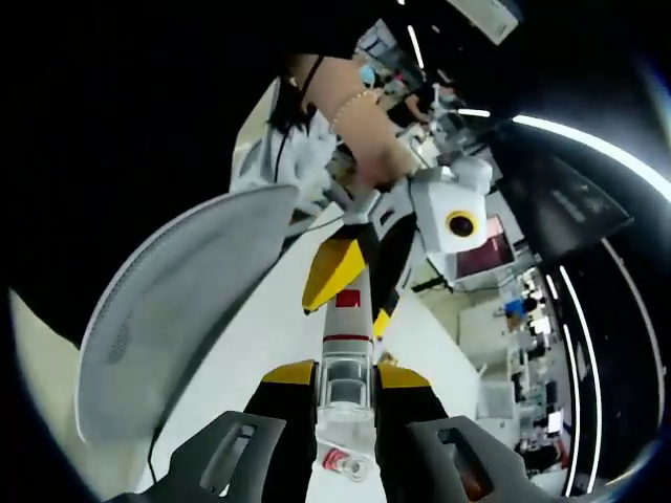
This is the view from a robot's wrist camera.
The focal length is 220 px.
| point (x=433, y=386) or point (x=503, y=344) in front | Point (x=433, y=386). |
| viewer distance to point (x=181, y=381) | 0.22 meters. |
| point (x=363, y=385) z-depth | 0.09 meters. |
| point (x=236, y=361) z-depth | 0.30 meters. |
